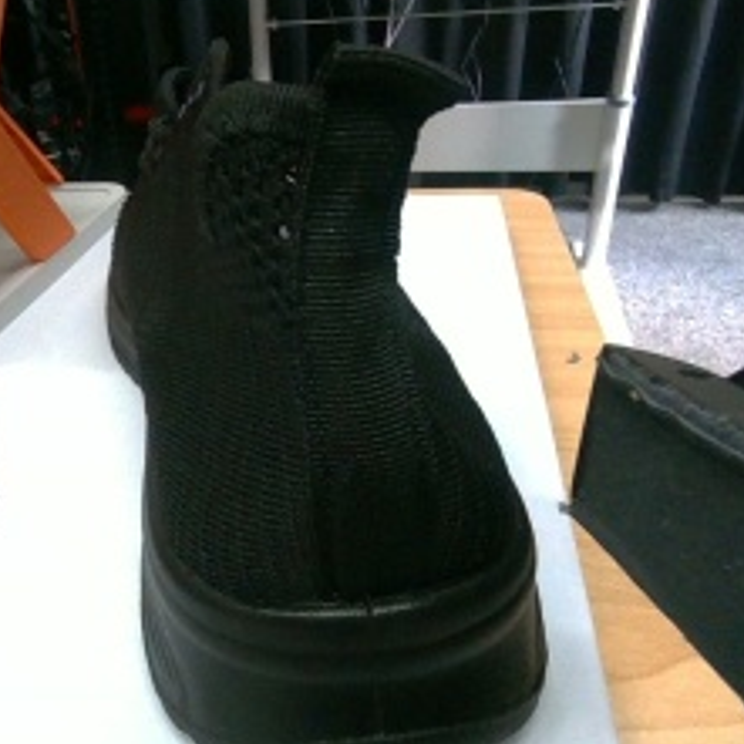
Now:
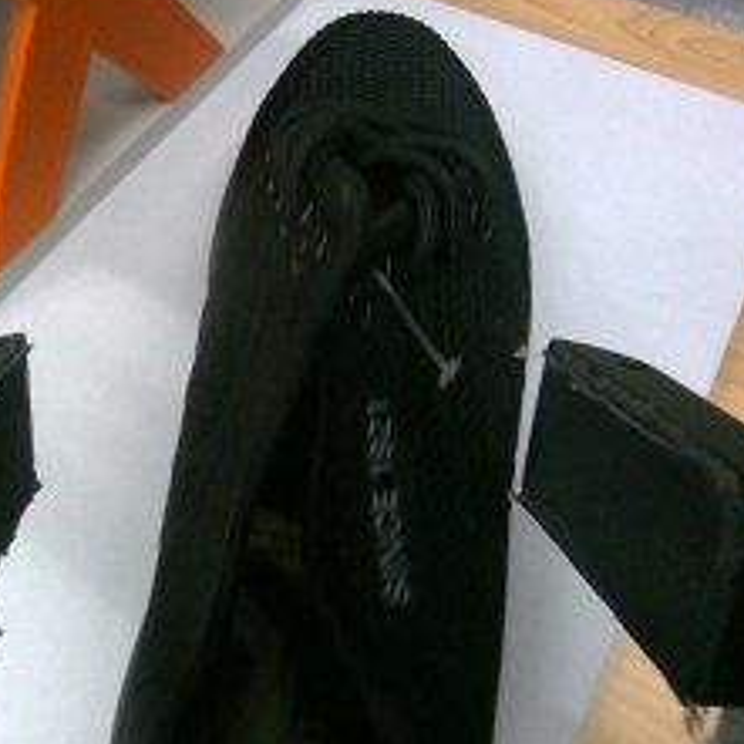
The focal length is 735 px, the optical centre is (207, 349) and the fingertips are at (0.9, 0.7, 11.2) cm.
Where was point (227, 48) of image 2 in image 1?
[78, 232]
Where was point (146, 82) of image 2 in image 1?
[21, 242]
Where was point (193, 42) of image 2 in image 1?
[52, 214]
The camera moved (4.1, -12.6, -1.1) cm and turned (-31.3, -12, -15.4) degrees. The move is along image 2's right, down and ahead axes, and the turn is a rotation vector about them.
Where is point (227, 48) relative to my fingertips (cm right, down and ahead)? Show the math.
In image 1: (78, 232)
Lens distortion: small
With the camera's turn undone = (78, 232) rotated by (31.3, 12, 15.4) degrees = (332, -286)
Shift in y = -286 − 48 = -334 px
Pixels from centre = -286 − 349 = -635 px
Depth = (focal length × move down − pixels from centre × move ahead) / shift = (735 × (-12.6) − (-635) × (-1.1)) / (-334) = (-9261 − 698.5) / (-334) = -9959.5 / (-334) = 29.8 cm
Right of the camera = (x − centre x) × depth / focal length = (227 − 207) × 29.8 / 735 = 0.8 cm
Down from the camera = (y − centre y) × depth / focal length = (48 − 349) × 29.8 / 735 = -12.2 cm
From the fingertips = (right, down, depth) − fingertips = (0.8, -12.2, 29.8) − (0.9, 0.7, 11.2) = (-0.1, -12.9, 18.6) cm
Between the fingers? no
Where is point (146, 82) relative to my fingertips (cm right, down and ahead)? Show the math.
In image 1: (21, 242)
Lens distortion: small
With the camera's turn undone = (21, 242) rotated by (31.3, 12, 15.4) degrees = (259, -284)
Shift in y = -284 − 82 = -366 px
Pixels from centre = -284 − 349 = -633 px
Depth = (focal length × move down − pixels from centre × move ahead) / shift = (735 × (-12.6) − (-633) × (-1.1)) / (-366) = (-9261 − 696.3) / (-366) = -9957.3 / (-366) = 27.2 cm
Right of the camera = (x − centre x) × depth / focal length = (146 − 207) × 27.2 / 735 = -2.3 cm
Down from the camera = (y − centre y) × depth / focal length = (82 − 349) × 27.2 / 735 = -9.9 cm
From the fingertips = (right, down, depth) − fingertips = (-2.3, -9.9, 27.2) − (0.9, 0.7, 11.2) = (-3.2, -10.6, 16.0) cm
Between the fingers? no
